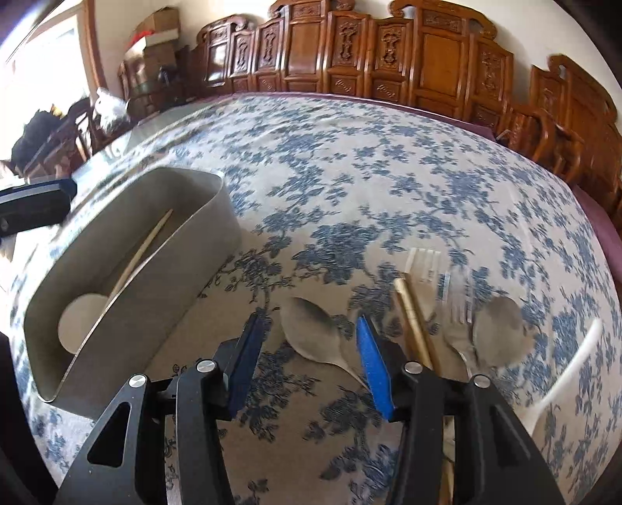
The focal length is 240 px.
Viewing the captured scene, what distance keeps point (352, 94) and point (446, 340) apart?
4.026 feet

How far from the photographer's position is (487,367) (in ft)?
0.368

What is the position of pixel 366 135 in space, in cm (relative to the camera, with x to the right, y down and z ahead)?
(8.7, -19.6, 32.7)

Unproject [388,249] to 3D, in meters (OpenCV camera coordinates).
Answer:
(0.061, -0.010, 0.179)

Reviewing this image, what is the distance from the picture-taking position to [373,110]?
430 millimetres

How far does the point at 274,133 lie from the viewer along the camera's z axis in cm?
34.4

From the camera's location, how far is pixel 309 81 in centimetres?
101.9

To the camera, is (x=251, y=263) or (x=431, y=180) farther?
(x=431, y=180)

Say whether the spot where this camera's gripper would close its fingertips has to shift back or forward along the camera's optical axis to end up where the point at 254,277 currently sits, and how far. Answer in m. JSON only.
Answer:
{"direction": "forward", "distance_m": 0.038}

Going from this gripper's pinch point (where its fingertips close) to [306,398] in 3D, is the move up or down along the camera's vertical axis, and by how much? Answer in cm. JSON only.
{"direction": "down", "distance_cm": 3.7}

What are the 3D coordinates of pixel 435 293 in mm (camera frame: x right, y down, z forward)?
(87, 22, 149)

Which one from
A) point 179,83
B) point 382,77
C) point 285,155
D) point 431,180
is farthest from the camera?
point 179,83

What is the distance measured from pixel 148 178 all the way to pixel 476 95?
121.2cm

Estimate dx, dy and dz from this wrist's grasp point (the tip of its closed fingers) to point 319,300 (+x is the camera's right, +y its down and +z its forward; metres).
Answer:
(0.005, -0.012, 0.025)

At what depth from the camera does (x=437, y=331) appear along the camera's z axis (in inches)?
5.24

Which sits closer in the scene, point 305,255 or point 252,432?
point 252,432

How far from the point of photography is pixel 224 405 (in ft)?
0.200

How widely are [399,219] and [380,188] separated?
48mm

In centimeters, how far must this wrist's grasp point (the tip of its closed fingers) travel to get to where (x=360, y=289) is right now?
4.7

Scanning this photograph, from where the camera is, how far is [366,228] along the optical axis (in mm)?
194

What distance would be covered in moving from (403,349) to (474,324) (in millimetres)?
58

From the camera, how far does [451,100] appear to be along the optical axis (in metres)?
0.748

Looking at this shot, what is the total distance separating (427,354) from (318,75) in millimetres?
1344

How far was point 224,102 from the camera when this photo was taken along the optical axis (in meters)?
0.561

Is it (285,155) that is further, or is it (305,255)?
(285,155)

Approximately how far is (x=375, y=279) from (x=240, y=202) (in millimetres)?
149

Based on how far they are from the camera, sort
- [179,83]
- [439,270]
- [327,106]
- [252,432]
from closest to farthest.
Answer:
[252,432]
[439,270]
[327,106]
[179,83]
